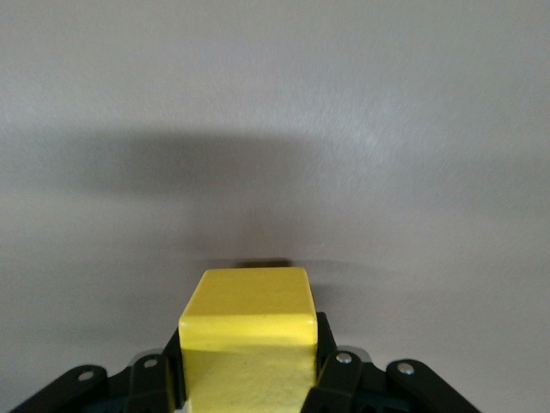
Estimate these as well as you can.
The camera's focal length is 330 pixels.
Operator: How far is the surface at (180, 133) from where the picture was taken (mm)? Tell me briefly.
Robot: 163 mm or so.
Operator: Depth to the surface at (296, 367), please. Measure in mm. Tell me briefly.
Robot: 120 mm or so.
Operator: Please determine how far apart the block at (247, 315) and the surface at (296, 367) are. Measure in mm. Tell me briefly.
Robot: I get 26 mm.
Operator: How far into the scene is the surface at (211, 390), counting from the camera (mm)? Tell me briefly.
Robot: Close to 122 mm.
